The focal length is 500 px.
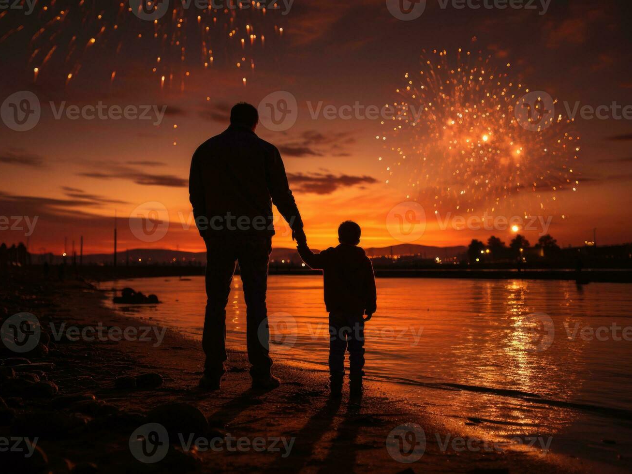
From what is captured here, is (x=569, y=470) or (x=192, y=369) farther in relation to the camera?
(x=192, y=369)

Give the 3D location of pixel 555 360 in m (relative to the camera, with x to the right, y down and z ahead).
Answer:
(3.42, 1.77, 7.15)

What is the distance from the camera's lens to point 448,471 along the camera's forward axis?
2.86 m

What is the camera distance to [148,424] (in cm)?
335

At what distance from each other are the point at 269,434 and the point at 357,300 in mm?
1838

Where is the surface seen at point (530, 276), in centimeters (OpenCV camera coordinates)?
(2278, 421, 5314)

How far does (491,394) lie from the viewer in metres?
5.11

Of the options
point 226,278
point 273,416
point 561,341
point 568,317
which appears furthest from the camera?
point 568,317

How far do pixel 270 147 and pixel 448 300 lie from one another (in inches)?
767

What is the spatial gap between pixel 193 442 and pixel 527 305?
17.7 meters

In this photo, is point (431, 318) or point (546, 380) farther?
point (431, 318)

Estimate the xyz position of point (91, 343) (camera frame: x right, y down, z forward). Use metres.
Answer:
(-3.80, 1.81, 8.39)

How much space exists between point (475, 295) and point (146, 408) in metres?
25.0

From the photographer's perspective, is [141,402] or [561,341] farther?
[561,341]

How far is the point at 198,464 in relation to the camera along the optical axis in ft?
9.20

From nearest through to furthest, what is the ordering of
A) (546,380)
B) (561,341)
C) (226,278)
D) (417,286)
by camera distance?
(226,278)
(546,380)
(561,341)
(417,286)

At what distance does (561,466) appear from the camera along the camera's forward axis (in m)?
3.02

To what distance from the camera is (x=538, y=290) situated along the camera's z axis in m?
30.5

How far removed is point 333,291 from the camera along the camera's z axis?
16.4 feet

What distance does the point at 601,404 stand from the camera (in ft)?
15.6

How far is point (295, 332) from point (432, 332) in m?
3.04

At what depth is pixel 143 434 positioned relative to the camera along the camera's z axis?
3.19 m

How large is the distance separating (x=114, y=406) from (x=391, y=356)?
485cm
